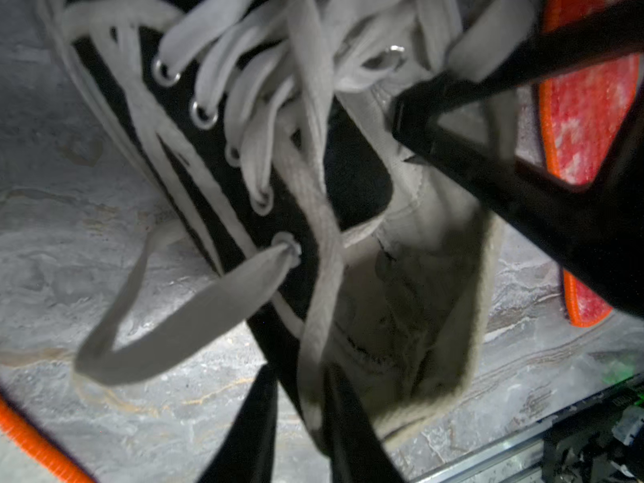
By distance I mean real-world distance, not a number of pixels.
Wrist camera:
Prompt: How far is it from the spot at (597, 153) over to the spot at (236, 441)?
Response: 26.3 centimeters

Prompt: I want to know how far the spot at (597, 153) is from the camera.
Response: 19.4 centimeters

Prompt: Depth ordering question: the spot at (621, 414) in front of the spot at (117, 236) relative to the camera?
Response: no

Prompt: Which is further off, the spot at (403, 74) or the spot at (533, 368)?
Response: the spot at (533, 368)

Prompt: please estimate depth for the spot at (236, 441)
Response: 6.4 centimeters

